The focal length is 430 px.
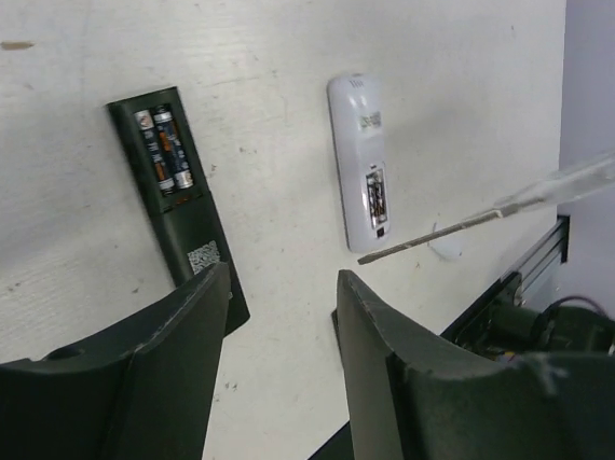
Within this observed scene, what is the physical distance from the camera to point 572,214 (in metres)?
0.761

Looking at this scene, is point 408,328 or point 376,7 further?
point 376,7

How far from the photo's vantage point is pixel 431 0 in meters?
0.385

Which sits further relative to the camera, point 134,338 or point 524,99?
point 524,99

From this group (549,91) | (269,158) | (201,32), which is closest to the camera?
(201,32)

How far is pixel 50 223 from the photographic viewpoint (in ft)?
0.656

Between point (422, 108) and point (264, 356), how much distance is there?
0.267m

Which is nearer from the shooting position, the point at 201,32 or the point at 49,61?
the point at 49,61

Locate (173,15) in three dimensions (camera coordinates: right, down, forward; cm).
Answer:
(-7.3, -11.6, 22.6)

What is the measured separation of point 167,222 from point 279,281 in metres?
0.108

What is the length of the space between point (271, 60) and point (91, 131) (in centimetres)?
12.5

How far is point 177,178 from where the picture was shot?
23.2 cm

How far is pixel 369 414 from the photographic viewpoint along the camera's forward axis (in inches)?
3.19

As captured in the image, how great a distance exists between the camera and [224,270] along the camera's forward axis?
14.5cm

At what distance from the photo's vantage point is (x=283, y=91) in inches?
11.25

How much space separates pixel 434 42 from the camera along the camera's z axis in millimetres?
400

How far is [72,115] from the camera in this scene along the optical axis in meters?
0.199

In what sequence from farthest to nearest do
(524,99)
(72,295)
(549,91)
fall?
(549,91), (524,99), (72,295)

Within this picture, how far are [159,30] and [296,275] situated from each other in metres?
0.186

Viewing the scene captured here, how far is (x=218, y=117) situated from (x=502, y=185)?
43.0cm

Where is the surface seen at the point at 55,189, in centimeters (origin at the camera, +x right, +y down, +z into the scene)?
(-12.1, -2.0, 20.0)

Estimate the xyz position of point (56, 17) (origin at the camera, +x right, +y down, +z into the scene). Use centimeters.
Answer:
(-11.5, -9.7, 18.9)

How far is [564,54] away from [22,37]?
74.4 centimetres
